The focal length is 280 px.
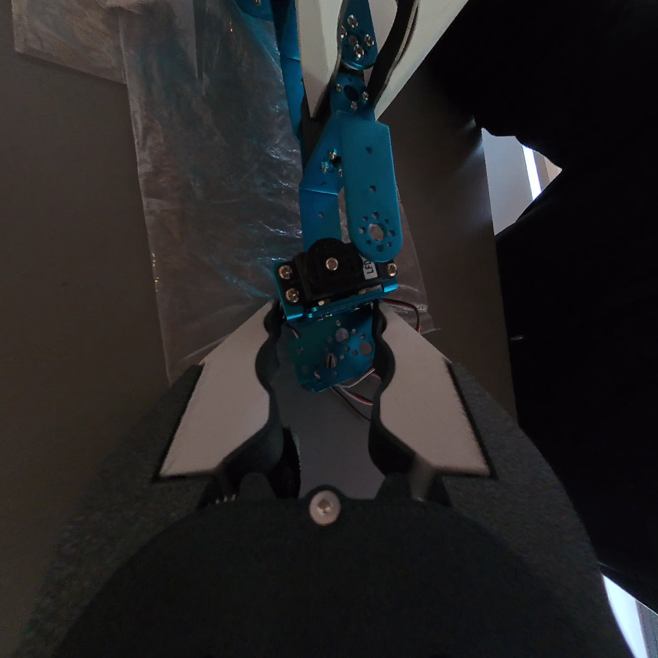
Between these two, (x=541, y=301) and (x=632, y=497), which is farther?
(x=541, y=301)

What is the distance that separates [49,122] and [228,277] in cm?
10.0

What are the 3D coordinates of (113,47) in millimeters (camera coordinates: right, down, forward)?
(-114, -149, 146)

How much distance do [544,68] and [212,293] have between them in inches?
15.89

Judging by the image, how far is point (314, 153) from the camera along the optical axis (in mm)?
134

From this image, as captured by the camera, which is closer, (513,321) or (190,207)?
(190,207)

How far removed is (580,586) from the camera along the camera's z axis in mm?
45

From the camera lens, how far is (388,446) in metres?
0.071

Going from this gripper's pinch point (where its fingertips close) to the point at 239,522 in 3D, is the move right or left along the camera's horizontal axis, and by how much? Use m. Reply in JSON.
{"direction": "left", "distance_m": 0.016}

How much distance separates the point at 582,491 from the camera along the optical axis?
0.249m

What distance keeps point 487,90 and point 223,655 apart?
0.481 metres

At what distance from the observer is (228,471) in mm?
63

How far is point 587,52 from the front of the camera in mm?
261

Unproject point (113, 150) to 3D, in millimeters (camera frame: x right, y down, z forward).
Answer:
(-105, -87, 134)

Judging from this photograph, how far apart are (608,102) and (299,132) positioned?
1.053 ft

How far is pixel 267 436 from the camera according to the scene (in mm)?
69

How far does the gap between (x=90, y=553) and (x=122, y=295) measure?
0.103 metres

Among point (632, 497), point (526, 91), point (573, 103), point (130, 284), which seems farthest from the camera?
point (526, 91)

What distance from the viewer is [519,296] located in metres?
0.317

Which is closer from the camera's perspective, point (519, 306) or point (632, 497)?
point (632, 497)

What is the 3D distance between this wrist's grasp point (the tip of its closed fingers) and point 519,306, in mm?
272

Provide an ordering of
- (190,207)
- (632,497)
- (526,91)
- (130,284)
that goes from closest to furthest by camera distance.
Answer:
1. (130,284)
2. (190,207)
3. (632,497)
4. (526,91)

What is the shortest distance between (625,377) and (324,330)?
26.1 centimetres

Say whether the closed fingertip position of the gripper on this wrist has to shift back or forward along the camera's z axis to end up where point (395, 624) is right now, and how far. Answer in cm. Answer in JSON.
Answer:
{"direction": "back", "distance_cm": 11.4}

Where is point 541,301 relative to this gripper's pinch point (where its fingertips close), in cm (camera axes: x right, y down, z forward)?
(22.8, -1.5, 14.3)

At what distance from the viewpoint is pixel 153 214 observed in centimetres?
13.6

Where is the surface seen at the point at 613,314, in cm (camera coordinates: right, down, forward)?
(24.9, -1.3, 24.2)
